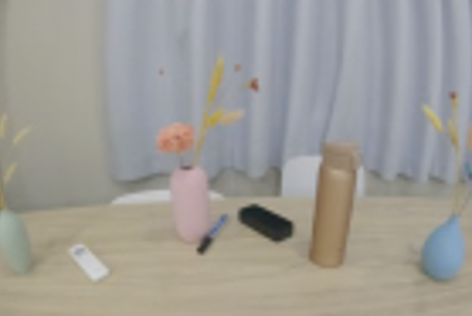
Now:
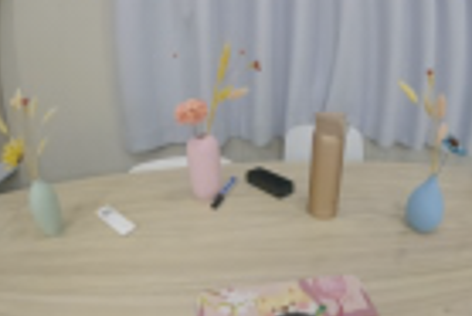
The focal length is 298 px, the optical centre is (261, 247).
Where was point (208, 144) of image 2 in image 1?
[196, 176]
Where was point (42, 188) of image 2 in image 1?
[9, 220]
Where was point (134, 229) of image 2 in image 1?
[107, 275]
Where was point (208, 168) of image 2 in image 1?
[195, 204]
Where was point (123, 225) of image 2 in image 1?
[96, 269]
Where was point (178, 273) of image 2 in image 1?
out of view
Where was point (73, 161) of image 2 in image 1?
[57, 186]
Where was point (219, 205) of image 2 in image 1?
[206, 249]
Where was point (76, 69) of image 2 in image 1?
[63, 87]
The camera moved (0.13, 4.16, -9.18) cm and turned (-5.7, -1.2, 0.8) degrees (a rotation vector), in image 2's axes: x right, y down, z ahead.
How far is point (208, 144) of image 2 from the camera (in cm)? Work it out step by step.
Match in image 1: (196, 176)
Lens distortion: too large to triangulate
Depth ≈ 58.8 cm
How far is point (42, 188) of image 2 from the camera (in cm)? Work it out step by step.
Match in image 1: (9, 220)
Lens distortion: too large to triangulate
Depth ≈ 49.3 cm
